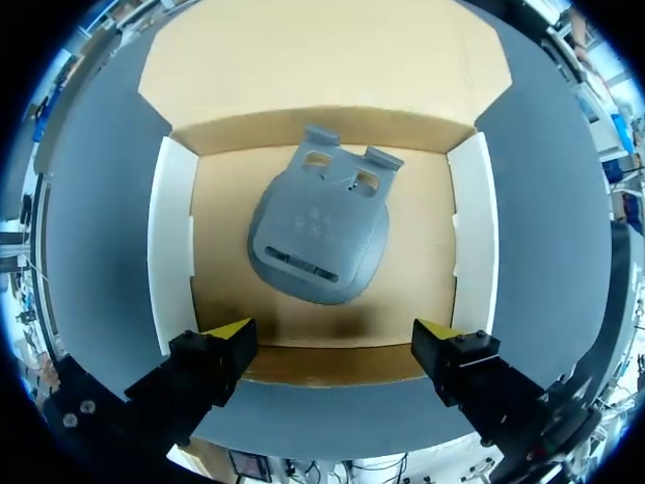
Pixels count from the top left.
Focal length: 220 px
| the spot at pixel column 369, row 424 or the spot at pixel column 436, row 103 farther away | spot at pixel column 369, row 424 |
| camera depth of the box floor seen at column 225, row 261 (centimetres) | 14.3 |
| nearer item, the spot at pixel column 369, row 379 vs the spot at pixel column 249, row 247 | spot at pixel column 369, row 379 |
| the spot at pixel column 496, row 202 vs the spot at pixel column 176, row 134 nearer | spot at pixel column 176, row 134 |
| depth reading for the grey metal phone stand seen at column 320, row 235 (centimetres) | 11.6 |
